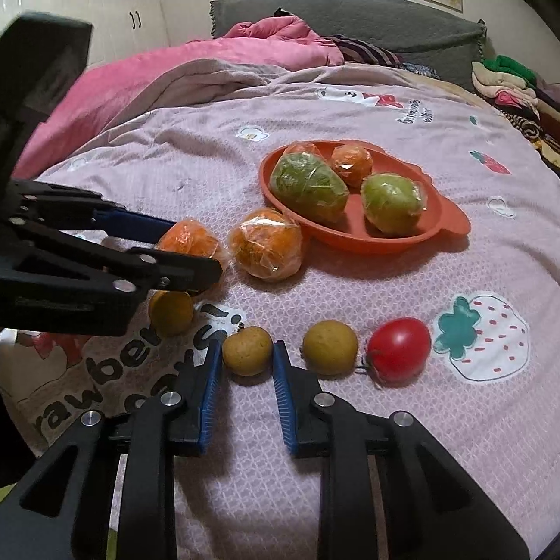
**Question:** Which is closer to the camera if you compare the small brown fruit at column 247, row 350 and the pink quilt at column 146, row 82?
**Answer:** small brown fruit

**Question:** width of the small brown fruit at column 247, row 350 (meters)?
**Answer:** 0.022

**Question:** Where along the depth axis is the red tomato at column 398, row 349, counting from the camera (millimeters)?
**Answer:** 100

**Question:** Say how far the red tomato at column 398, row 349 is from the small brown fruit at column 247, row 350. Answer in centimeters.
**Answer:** 6.7

